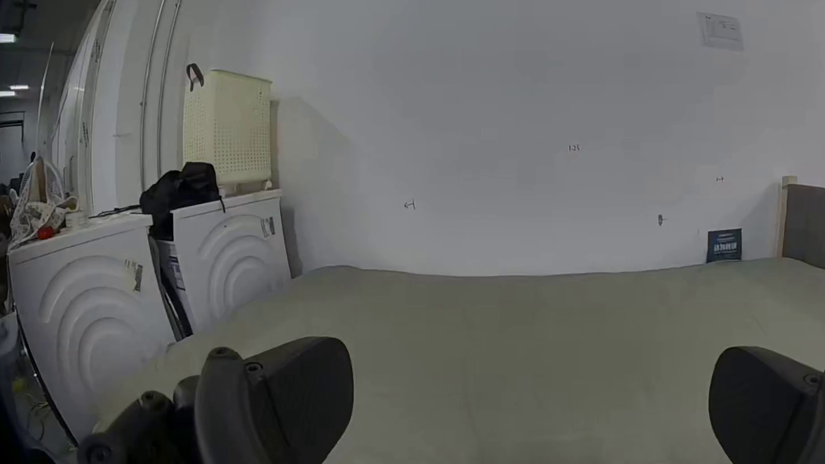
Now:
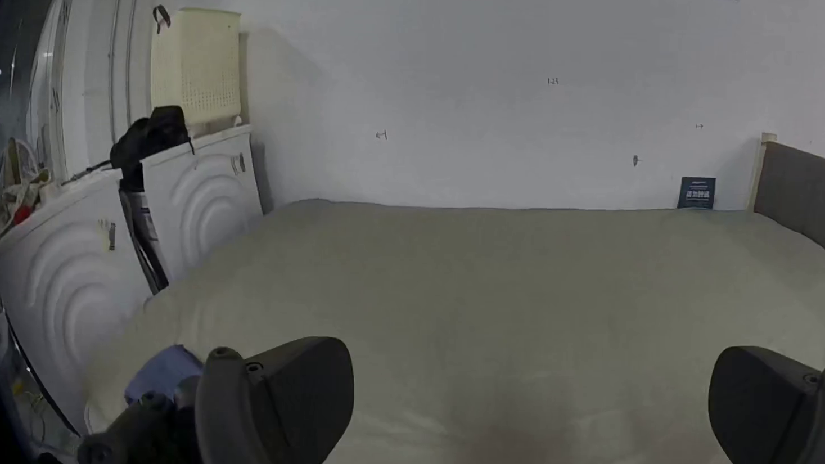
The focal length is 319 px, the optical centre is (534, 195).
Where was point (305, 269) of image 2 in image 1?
[332, 331]
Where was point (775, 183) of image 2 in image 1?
[801, 224]
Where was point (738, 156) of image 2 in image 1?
[761, 204]
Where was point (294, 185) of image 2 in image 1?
[323, 253]
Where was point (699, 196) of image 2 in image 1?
[727, 248]
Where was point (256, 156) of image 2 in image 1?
[286, 221]
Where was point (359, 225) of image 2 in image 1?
[386, 292]
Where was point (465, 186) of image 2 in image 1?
[493, 254]
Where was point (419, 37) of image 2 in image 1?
[443, 110]
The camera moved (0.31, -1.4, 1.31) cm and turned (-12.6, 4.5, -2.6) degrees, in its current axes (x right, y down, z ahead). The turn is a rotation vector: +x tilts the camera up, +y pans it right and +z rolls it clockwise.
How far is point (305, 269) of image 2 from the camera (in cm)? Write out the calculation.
In image 1: (332, 331)
Lens distortion: too large to triangulate
Depth by eye ≈ 65.9 cm
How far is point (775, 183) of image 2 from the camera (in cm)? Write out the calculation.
In image 1: (801, 224)
Lens distortion: too large to triangulate
Depth by eye ≈ 104.5 cm
